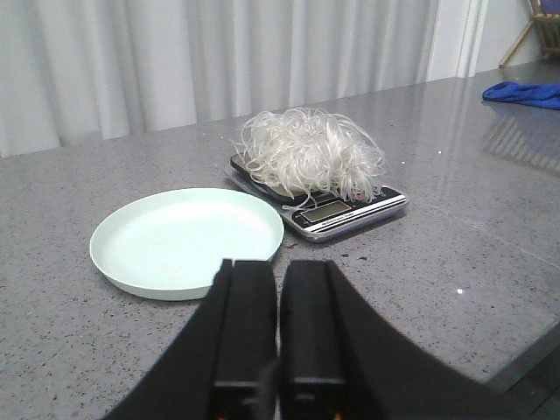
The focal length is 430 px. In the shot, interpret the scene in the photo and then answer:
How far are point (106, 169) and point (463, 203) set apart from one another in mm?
478

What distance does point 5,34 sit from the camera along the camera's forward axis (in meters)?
0.586

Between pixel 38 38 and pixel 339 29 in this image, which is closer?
pixel 38 38

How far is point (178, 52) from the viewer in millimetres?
740

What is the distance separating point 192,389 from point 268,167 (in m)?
0.409

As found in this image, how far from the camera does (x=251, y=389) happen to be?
0.072 m

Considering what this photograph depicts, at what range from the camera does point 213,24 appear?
0.784 meters

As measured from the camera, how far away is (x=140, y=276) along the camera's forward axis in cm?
38.3

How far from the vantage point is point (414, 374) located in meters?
0.067

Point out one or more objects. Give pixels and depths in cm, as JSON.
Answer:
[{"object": "blue cloth", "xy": [523, 92], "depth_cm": 93.7}]

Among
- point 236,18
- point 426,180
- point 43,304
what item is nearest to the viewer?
point 43,304

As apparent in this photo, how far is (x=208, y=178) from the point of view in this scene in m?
0.583

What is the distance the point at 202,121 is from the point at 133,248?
17.56 inches

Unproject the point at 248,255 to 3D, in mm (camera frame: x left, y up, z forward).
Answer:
(31, -62, 410)

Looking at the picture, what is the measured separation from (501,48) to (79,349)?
1.366 meters

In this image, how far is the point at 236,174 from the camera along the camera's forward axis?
0.542m

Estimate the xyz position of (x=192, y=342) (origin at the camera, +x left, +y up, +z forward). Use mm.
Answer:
(16, -27, 78)

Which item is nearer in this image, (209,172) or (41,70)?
(209,172)
